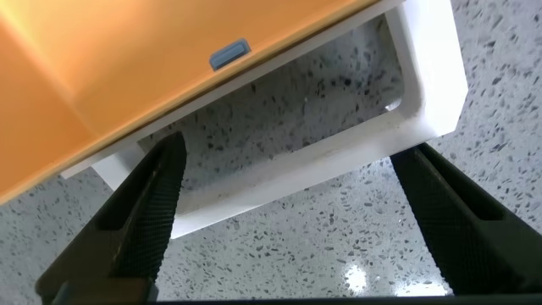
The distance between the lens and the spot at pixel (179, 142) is 111 millimetres.
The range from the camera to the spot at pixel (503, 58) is 119 millimetres.
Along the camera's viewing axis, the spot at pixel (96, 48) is 128 millimetres out.
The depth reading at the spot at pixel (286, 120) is 139 millimetres.
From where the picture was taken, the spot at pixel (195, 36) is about 122 millimetres away.
